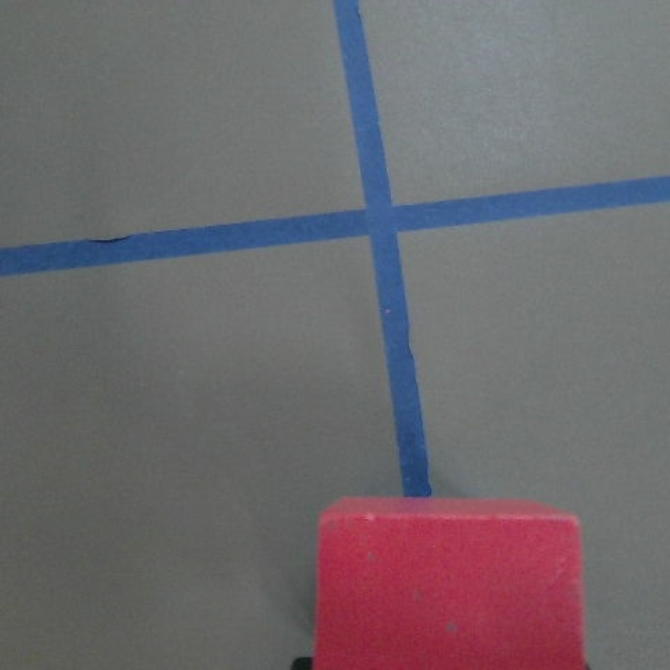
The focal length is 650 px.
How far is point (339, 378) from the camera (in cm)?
22.7
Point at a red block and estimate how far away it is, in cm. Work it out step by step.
Position in the image: (436, 582)
Opposite edges: (318, 584), (581, 584)
Size in the image = 581 − 318 = 263 px
True size ≈ 5.7 cm
Depth = focal length × true size ÷ size in the image = 650 × 5.7 ÷ 263 = 14.1 cm
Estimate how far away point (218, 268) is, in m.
0.230
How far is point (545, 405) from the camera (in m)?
0.231
